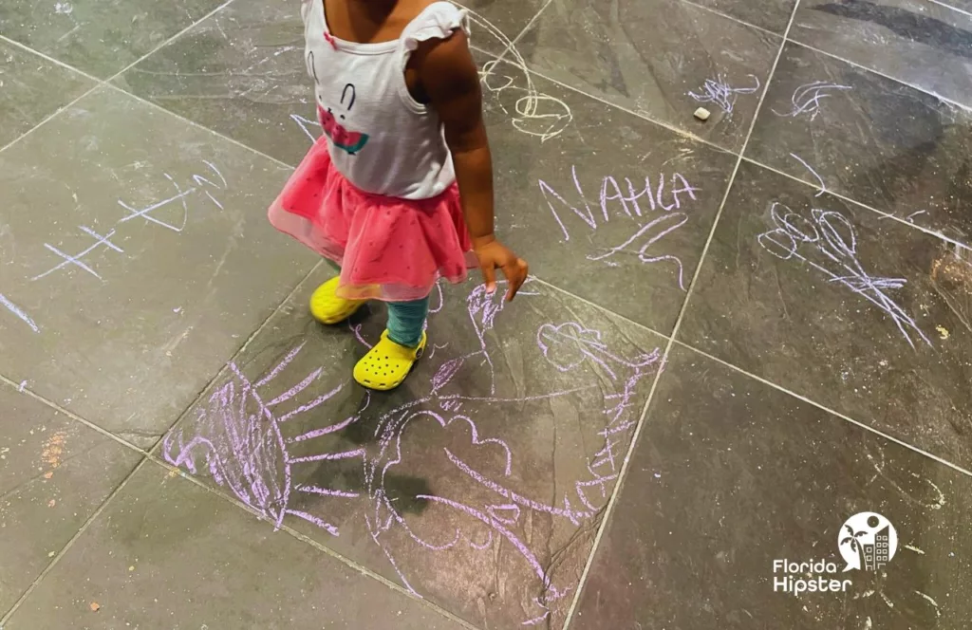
<question>Could you tell me how long the pink tutu skirt is in the real world (m)? Just the number.</question>
<answer>0.30</answer>
<question>Width of the yellow croc shoe at (387, 363) greater than 0.06 m?</question>
<answer>Yes.</answer>
<question>How far is the yellow croc shoe at (387, 363) from where the picture was taken (m)? Just the number.</question>
<answer>1.74</answer>
